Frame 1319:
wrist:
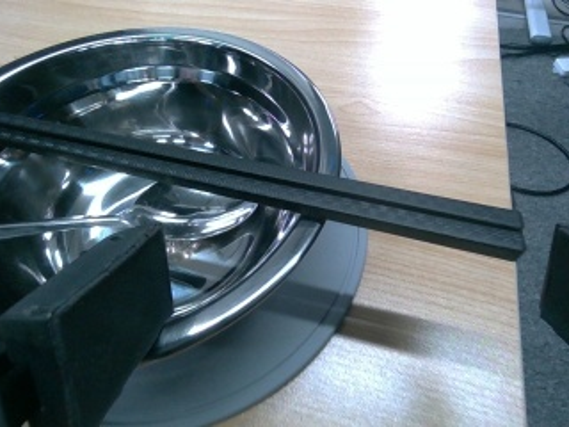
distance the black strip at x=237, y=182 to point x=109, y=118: 92 millimetres
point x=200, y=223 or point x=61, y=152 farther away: Point x=200, y=223
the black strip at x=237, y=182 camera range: 109 millimetres
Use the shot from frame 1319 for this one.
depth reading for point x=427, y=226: 97 millimetres
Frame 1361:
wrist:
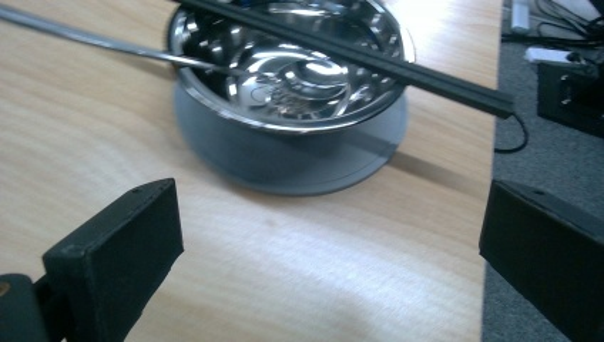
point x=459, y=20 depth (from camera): 282 millimetres
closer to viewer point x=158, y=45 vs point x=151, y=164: Point x=151, y=164
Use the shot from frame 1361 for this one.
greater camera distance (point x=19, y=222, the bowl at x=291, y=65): The bowl at x=291, y=65
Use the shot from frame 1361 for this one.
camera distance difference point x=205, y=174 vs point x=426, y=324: 30 millimetres
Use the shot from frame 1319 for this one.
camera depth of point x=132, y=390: 128 millimetres
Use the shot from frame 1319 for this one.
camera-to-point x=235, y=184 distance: 109 millimetres
